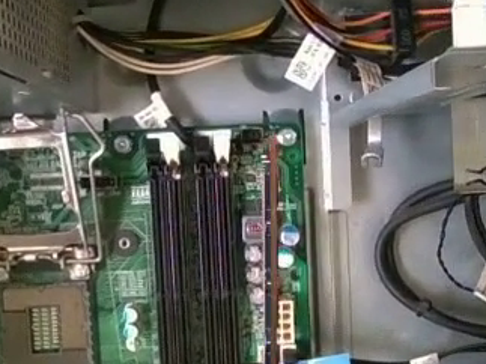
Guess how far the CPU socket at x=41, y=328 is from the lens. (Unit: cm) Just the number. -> 26.2
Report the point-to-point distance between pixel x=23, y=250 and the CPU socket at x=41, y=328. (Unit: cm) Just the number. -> 3.7
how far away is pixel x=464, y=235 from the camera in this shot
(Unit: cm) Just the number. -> 28.1
